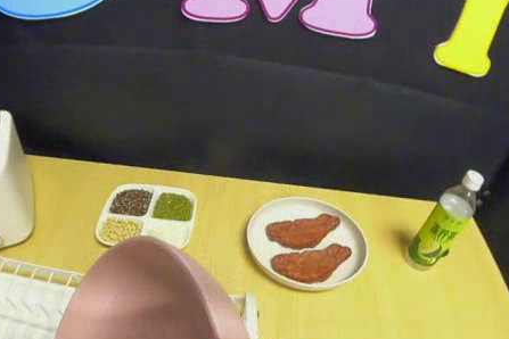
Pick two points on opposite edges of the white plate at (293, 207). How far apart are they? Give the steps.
Real size ≈ 19.6 cm
Edge pixels: (247, 244), (366, 244)
Apparent size = 366 - 247 = 119 px
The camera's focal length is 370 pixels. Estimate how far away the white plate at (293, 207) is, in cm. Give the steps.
Distance from the camera = focal length × real size / apparent size = 370 × 19.6 / 119 = 60.9 cm
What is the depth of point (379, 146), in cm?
79.7
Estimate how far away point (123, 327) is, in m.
0.212
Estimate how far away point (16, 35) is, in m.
0.543
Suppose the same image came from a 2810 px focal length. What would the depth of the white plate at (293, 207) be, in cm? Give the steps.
Distance from the camera = focal length × real size / apparent size = 2810 × 19.6 / 119 = 462.8 cm
